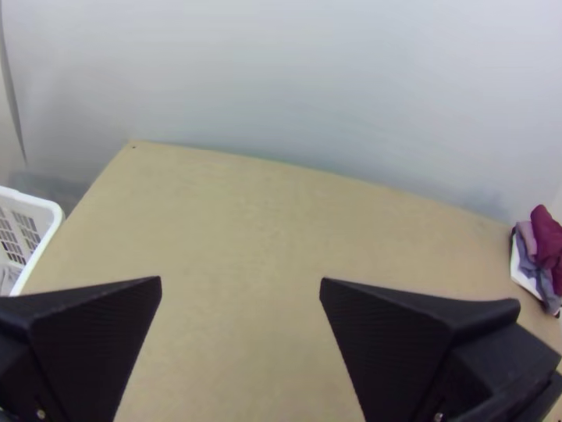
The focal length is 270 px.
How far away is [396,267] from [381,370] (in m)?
0.383

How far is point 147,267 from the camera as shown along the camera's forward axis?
1.018ft

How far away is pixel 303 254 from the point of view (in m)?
0.388

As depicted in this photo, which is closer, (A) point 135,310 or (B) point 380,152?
(A) point 135,310

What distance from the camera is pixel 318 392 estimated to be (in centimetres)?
24.7

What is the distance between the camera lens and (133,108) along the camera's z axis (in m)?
0.460

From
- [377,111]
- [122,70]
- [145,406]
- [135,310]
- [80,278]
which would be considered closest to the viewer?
[135,310]

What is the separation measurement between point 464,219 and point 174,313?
68.2 cm

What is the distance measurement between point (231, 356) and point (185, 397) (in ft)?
0.226

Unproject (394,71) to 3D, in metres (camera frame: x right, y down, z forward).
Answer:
(0.230, -0.266, 0.440)

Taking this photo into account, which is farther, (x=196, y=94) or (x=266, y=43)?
(x=196, y=94)

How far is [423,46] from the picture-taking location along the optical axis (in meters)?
0.398

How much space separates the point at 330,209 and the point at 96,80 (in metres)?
0.531

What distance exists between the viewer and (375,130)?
527mm

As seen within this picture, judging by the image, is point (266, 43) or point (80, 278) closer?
point (80, 278)

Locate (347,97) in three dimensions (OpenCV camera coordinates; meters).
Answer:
(0.135, -0.217, 0.478)

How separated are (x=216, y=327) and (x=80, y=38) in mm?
572

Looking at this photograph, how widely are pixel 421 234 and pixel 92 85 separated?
28.99 inches

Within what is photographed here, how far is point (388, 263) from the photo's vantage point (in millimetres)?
413

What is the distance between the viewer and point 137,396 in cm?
19.6

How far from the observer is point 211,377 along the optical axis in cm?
23.5

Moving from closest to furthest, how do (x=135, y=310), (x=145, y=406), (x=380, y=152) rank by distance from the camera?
1. (x=135, y=310)
2. (x=145, y=406)
3. (x=380, y=152)

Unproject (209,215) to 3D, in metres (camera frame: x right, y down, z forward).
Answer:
(-0.109, 0.006, 0.402)
